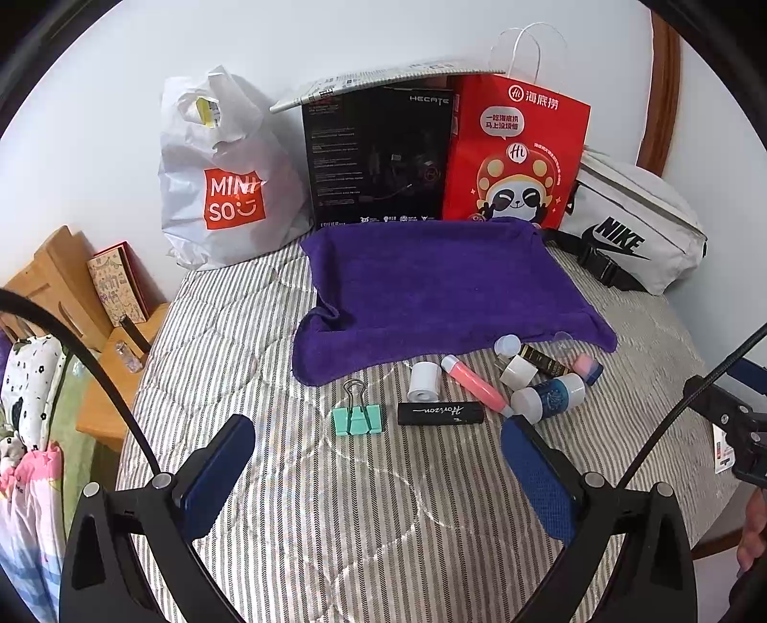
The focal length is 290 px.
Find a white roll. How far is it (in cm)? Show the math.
Pixel: (424, 375)
Opposite edges: (422, 402), (426, 361)
Size in the image = √((426 - 422)² + (402 - 361)²) = 41 px
True size ≈ 3.8 cm
Distance = focal length · true size / size in the image = 290 · 3.8 / 41 = 26.9 cm
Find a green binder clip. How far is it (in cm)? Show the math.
Pixel: (360, 418)
Opposite edges: (333, 408), (377, 404)
Size in the image = √((377 - 333)² + (408 - 404)²) = 44 px
True size ≈ 4.0 cm
Distance = focal length · true size / size in the image = 290 · 4.0 / 44 = 26.4 cm
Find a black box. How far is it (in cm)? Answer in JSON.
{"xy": [377, 145], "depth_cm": 35.6}
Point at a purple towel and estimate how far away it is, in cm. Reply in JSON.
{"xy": [400, 291], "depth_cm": 36.2}
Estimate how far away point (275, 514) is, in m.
0.201
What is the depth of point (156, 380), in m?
0.283
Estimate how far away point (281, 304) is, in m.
0.358
